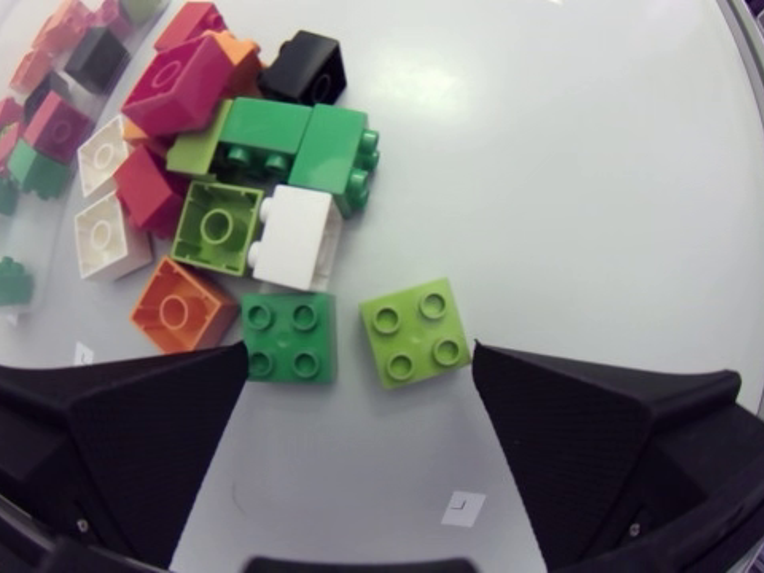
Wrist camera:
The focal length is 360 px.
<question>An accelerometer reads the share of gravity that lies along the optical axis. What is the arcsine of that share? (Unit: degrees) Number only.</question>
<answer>87</answer>
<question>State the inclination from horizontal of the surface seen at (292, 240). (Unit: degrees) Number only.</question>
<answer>0</answer>
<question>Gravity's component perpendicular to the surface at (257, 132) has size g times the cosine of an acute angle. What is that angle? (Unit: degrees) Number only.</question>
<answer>0</answer>
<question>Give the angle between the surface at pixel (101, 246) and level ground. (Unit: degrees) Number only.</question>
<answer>4</answer>
